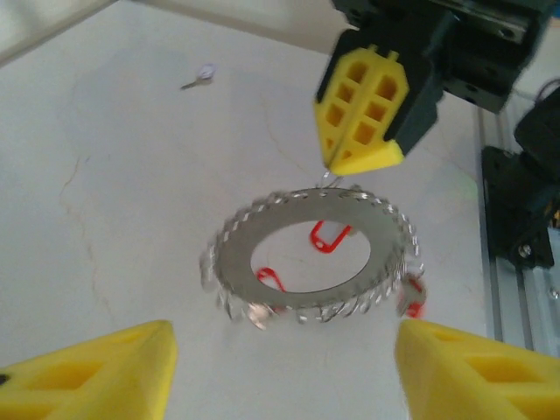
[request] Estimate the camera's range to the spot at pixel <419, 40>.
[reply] Approximately 15.4 centimeters
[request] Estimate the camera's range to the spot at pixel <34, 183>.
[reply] Approximately 38.4 centimeters
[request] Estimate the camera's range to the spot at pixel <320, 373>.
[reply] Approximately 29.5 centimeters
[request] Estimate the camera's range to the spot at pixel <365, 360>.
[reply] Approximately 30.6 centimeters
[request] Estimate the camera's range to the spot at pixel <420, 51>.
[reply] Approximately 15.4 centimeters
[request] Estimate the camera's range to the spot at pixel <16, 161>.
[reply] Approximately 40.1 centimeters
